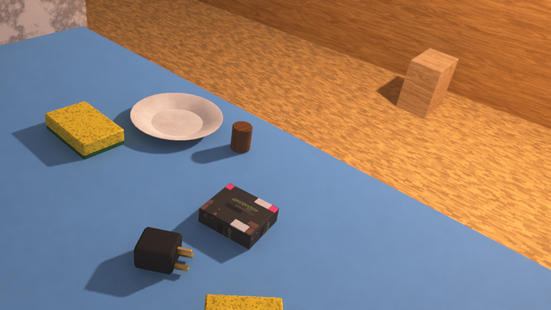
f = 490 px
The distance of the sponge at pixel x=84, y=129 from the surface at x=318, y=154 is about 388mm.
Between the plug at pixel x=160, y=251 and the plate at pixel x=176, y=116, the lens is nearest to the plug.
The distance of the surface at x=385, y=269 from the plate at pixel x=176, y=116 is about 458mm.
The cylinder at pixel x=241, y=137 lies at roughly 812mm from the camera.
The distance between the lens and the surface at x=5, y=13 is 1011mm.
